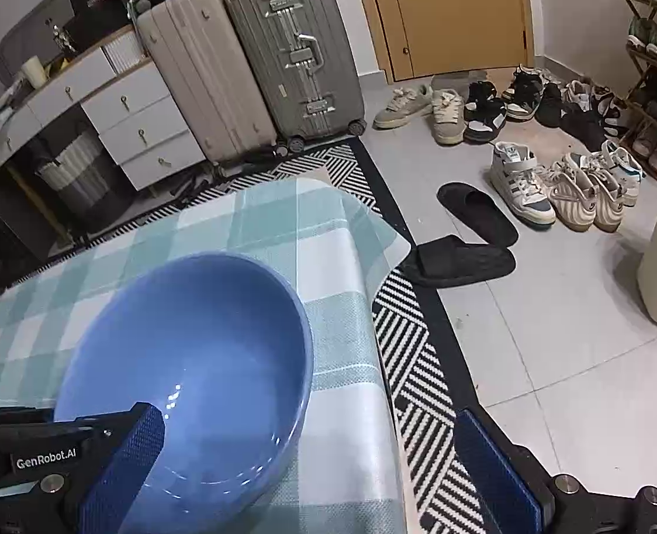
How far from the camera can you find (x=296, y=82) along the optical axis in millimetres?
1157

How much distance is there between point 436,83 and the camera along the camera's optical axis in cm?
158.3

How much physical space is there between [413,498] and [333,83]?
1.252 meters

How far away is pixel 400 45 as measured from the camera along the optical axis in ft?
5.040

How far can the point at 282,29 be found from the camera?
1.004 m

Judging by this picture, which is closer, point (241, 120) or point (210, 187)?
point (241, 120)

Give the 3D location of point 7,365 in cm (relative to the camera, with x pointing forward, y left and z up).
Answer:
(34.1, 45.4, -12.3)

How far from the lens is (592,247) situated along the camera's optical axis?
0.767 m

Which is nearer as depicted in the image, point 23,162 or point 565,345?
point 565,345

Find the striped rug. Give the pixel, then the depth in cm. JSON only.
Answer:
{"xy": [426, 371], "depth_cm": 67.0}

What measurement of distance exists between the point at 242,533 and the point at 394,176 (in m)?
1.084

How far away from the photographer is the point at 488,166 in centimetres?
105.7

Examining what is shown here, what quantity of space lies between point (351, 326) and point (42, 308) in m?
0.452

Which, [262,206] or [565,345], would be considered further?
[565,345]

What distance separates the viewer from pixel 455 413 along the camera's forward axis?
60.0cm

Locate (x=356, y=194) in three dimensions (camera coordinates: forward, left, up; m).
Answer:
(1.095, -0.088, 0.224)

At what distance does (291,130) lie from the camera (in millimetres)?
1302

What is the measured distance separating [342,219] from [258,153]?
1.133 m
